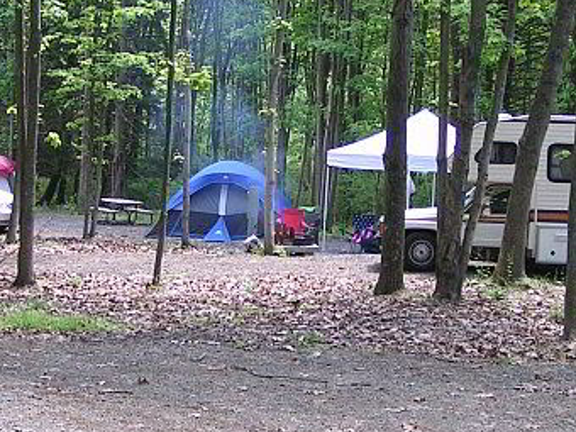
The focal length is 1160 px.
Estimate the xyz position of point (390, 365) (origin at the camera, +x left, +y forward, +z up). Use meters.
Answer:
(-0.85, 9.62, -1.23)

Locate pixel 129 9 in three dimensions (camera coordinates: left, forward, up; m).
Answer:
(2.72, 19.72, 3.55)

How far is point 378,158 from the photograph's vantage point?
2197 centimetres

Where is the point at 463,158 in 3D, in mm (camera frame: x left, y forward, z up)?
(-2098, 13900, 692)

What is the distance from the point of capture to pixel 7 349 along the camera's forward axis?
31.9 ft

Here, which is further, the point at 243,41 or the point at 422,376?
the point at 243,41

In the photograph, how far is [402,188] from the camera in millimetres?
13701

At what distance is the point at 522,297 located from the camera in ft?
48.5

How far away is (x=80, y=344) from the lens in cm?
1008

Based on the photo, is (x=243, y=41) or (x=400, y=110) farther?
(x=243, y=41)

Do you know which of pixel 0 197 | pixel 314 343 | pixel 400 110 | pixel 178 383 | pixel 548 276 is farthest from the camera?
pixel 0 197

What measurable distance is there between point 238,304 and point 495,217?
6.60 metres

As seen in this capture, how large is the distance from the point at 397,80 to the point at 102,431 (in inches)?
309

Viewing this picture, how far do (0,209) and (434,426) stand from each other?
20923 millimetres

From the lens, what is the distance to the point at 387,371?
9.26 metres

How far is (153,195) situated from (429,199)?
447 inches

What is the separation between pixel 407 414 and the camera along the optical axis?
24.8 ft

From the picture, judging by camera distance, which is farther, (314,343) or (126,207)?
(126,207)

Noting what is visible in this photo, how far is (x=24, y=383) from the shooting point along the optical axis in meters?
8.16

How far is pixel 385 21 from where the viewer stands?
2632 centimetres

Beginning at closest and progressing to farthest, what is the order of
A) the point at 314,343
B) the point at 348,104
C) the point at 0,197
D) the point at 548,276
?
the point at 314,343
the point at 548,276
the point at 0,197
the point at 348,104

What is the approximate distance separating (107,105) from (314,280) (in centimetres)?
1964

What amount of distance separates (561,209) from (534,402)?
35.0 ft
